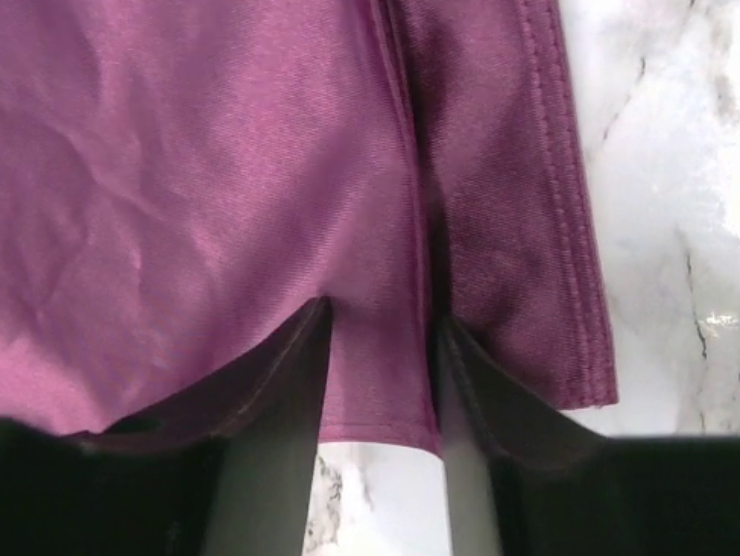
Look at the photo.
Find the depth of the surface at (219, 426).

8.2 cm.

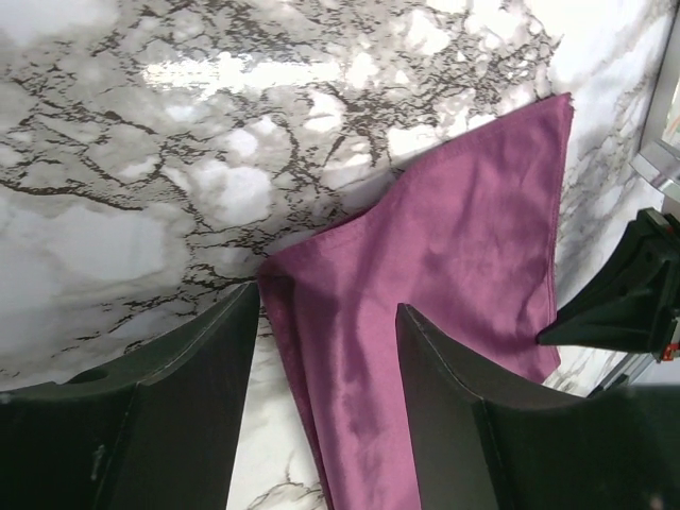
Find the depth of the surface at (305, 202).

16.5 cm.

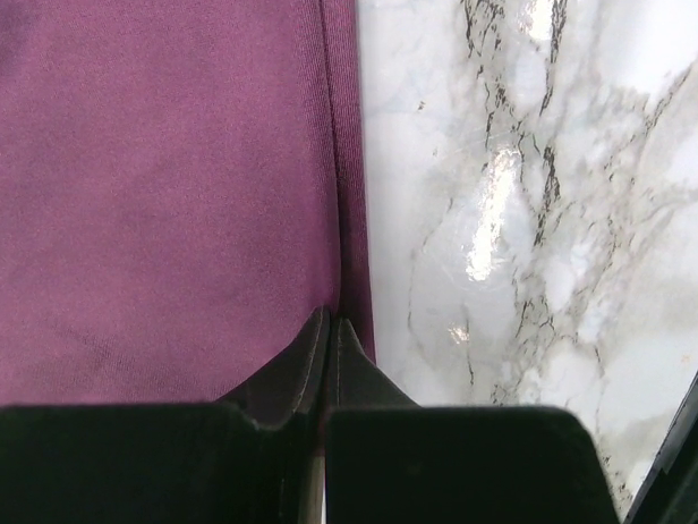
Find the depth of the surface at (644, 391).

15.5 cm.

